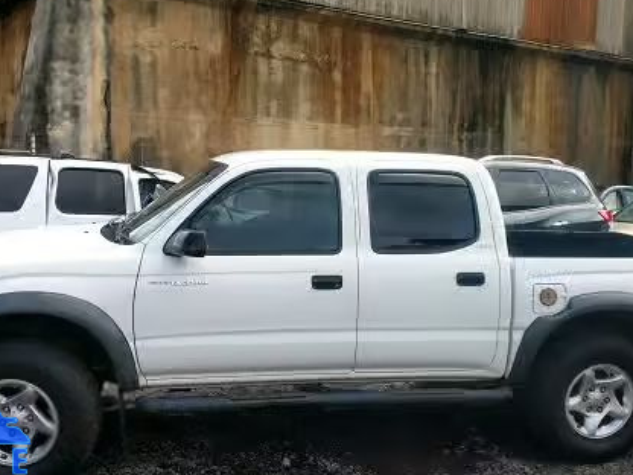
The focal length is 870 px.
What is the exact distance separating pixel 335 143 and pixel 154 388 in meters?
14.7

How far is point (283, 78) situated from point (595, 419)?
13.9m

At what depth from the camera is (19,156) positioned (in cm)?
940

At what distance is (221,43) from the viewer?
17.3m

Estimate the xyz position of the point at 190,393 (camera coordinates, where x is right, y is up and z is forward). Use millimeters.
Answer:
(-716, -890, 4940)

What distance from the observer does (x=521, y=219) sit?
10521 millimetres

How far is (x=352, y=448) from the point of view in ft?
17.3

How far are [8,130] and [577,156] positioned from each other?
14.8m

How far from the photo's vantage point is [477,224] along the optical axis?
5.04 meters

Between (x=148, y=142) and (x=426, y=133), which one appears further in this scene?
(x=426, y=133)

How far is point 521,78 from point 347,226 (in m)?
18.7

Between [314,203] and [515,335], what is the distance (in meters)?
1.39

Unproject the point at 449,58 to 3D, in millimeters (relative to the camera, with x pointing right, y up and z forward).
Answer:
(3219, 4319, 20945)

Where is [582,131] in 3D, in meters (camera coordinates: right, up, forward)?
(7.40, 2.95, 24.08)

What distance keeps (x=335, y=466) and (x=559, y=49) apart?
66.4ft

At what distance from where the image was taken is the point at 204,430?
216 inches

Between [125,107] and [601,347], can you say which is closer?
[601,347]

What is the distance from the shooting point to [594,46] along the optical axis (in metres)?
24.1

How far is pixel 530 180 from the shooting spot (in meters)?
11.0

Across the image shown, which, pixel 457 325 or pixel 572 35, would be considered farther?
pixel 572 35

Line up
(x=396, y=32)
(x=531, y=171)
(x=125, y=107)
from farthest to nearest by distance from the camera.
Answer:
1. (x=396, y=32)
2. (x=125, y=107)
3. (x=531, y=171)

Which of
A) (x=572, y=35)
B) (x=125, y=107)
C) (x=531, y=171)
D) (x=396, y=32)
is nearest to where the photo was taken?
(x=531, y=171)

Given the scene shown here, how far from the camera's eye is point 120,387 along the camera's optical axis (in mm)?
4544
